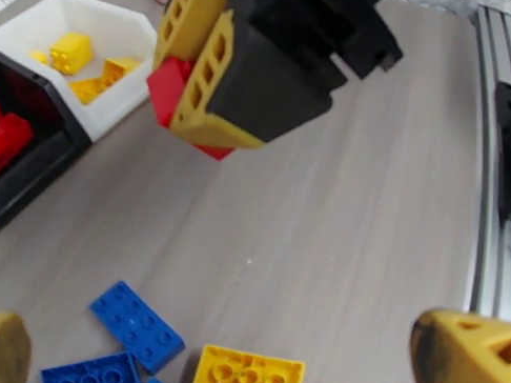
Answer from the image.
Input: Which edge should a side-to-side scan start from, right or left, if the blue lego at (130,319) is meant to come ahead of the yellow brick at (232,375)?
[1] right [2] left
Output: 2
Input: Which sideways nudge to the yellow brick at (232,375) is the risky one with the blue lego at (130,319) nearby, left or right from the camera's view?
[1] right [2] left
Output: 2
